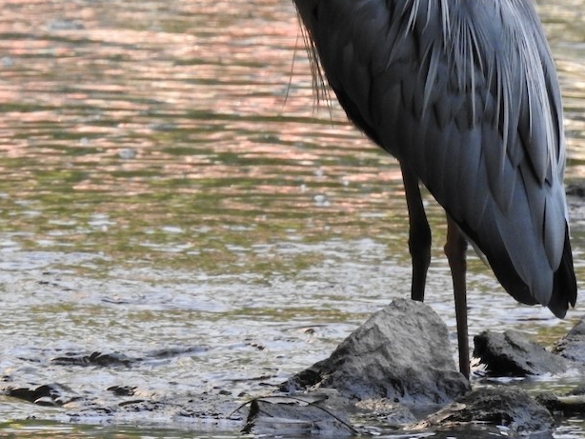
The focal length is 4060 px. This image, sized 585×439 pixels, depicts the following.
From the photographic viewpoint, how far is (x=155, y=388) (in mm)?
10827

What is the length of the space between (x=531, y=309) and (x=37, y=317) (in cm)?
167

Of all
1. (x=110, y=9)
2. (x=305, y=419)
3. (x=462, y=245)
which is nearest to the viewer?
(x=305, y=419)

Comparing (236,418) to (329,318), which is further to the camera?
(329,318)

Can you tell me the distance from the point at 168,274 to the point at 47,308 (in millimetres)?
861

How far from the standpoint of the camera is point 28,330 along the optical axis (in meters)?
11.8

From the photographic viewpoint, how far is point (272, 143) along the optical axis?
16.7 m

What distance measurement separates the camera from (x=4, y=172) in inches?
618

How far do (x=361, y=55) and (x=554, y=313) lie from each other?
3.05 ft

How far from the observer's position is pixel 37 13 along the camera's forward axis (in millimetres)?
22403

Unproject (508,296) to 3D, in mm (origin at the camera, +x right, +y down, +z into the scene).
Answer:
(696, 249, 13079)

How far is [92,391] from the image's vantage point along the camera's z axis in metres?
10.7

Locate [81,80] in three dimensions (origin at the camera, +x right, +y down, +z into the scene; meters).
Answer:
(-0.99, -0.65, 19.02)

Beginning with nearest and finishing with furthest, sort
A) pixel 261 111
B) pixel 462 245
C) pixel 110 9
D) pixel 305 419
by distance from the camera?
pixel 305 419, pixel 462 245, pixel 261 111, pixel 110 9

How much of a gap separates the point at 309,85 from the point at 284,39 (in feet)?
7.04

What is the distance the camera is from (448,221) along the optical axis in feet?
38.1

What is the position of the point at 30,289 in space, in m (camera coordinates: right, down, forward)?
(-0.82, 0.22, 12.72)

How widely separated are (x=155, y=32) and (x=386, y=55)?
1000 centimetres

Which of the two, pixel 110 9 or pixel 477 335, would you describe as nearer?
pixel 477 335

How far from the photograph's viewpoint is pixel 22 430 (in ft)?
32.4

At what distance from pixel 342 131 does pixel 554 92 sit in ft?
19.9

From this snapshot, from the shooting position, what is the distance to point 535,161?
1120cm

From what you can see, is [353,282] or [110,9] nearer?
[353,282]
